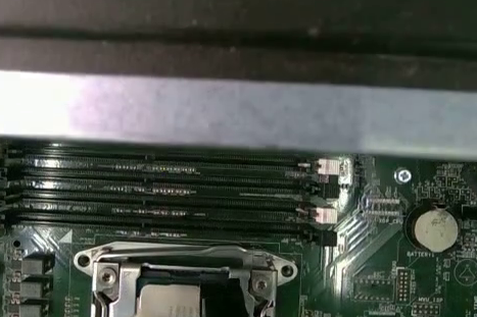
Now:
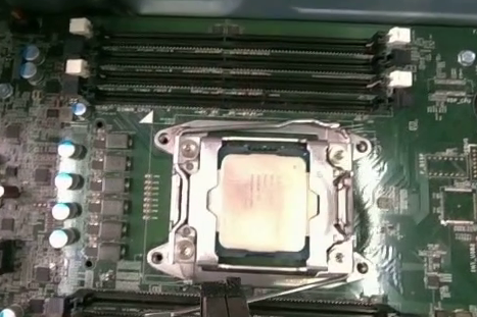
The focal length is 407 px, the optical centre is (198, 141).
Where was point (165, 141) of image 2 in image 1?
[85, 262]
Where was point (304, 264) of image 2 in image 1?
out of view
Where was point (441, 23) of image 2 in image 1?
hidden
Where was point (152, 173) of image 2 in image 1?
[72, 295]
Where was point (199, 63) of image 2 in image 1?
[119, 182]
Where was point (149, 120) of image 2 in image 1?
[68, 240]
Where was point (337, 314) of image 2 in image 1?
out of view
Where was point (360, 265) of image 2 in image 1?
out of view
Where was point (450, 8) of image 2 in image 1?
hidden
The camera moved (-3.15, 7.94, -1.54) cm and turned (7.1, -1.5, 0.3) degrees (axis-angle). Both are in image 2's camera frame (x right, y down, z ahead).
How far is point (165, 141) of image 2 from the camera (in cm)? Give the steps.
Same point in image 1: (85, 262)
Lens distortion: small
Corrected for the turn = (85, 262) rotated by (-7.1, 1.5, -0.3) degrees = (92, 319)
Disparity in y = 319 - 141 = 178 px
Pixels from centre = 319 - 141 = 178 px
Depth = (focal length * move down - pixels from centre * move ahead) / disparity = (407 * 7.94 - 178 * (-1.54)) / 178 = (3231.58 - (-274.12)) / 178 = 3505.7 / 178 = 19.7 cm
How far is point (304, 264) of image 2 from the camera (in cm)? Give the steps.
Same point in image 1: out of view, so can't triangulate
Depth: about 18.1 cm
